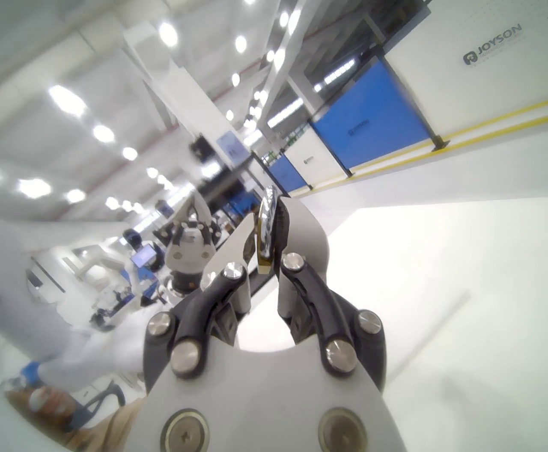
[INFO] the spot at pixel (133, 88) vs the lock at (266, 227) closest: the lock at (266, 227)
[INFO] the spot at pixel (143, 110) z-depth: 3.02 m
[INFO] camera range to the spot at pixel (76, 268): 3.61 m
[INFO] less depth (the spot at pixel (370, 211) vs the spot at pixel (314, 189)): the spot at pixel (370, 211)
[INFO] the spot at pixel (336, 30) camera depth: 4.11 m
